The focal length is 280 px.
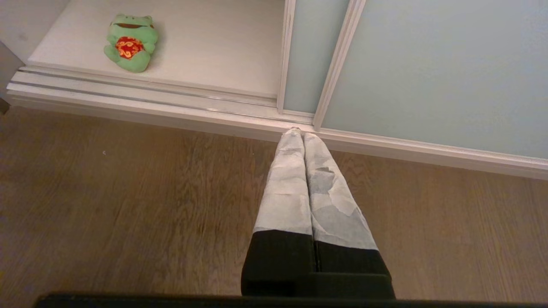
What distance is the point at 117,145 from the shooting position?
752 millimetres

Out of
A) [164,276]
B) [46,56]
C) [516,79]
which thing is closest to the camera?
[516,79]

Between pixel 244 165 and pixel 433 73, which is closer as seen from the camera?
pixel 433 73

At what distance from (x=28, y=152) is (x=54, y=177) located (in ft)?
0.369

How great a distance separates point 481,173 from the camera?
2.593 ft

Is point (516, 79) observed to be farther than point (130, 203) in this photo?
No

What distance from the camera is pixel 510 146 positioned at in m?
0.684

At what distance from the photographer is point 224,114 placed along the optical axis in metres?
0.739

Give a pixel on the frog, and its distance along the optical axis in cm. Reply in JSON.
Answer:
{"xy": [130, 42], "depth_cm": 72.7}

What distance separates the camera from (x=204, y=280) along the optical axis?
2.037ft

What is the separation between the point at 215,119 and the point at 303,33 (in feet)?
1.102

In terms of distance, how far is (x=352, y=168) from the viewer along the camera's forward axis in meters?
0.767

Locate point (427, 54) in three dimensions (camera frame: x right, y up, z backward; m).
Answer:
(0.269, 0.176, -0.482)

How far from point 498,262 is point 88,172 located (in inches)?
42.29

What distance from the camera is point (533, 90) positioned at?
520 mm

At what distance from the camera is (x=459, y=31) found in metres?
0.437

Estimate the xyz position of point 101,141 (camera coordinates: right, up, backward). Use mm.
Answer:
(-475, 37, -755)

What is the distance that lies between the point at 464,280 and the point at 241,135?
0.674 metres
